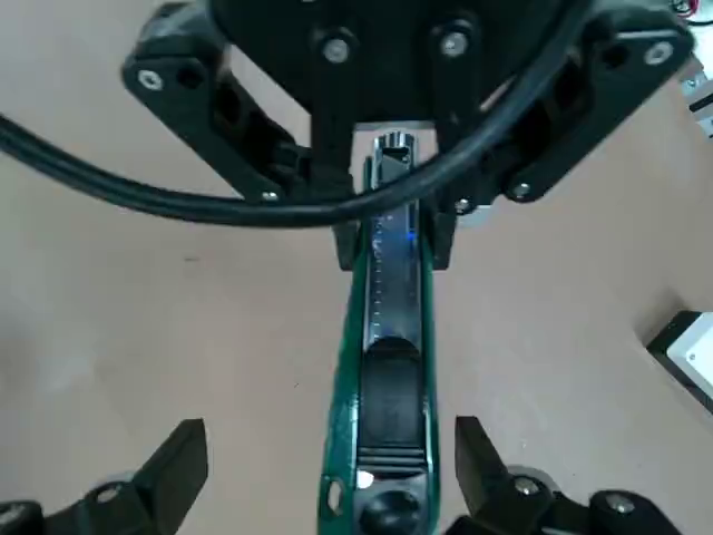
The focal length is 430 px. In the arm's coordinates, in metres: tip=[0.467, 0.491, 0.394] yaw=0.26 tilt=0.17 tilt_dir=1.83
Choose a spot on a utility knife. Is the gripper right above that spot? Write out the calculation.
Utility knife: pixel (383, 369)
Going straight down, the gripper lands at: (334, 420)
Error right in the picture ≈ 0.016 m
Error up in the picture ≈ 0.022 m
Picture right, in the arm's axes = (cos(yaw), sin(yaw)) = (cos(0.26), sin(0.26)) = (0.966, 0.257)
Picture up, in the arm's axes = (-sin(yaw), cos(yaw)) = (-0.257, 0.966)
Move = error right × picture right + error up × picture up = 0.016 × (0.966, 0.257) + 0.022 × (-0.257, 0.966) = (0.010, 0.025) m
New position = tip + move = (0.467, 0.491) + (0.010, 0.025) = (0.477, 0.516) m
Distance to move = √(0.010² + 0.025²) = 0.027 m
Lined up (within 0.02 m)? 0.027 ≥ 0.02, so no
